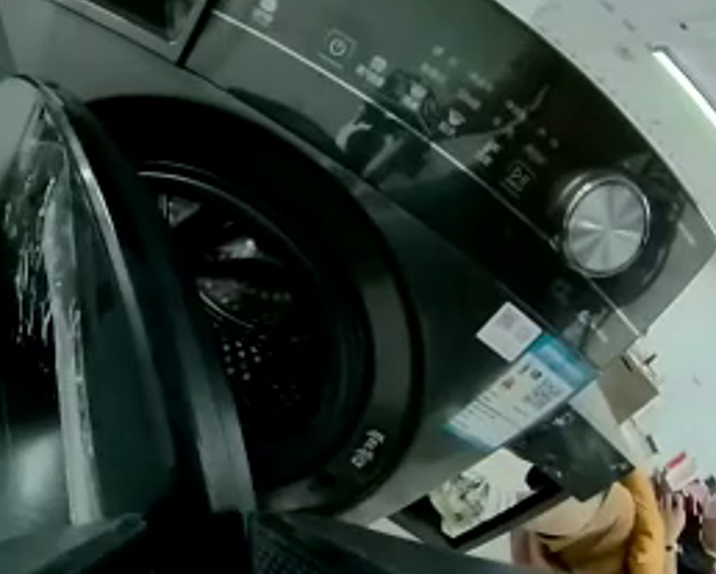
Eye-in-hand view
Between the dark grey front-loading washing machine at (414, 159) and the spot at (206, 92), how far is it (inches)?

About 5.6 inches.

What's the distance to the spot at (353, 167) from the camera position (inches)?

About 10.9 inches.

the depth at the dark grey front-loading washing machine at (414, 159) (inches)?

About 10.7 inches.

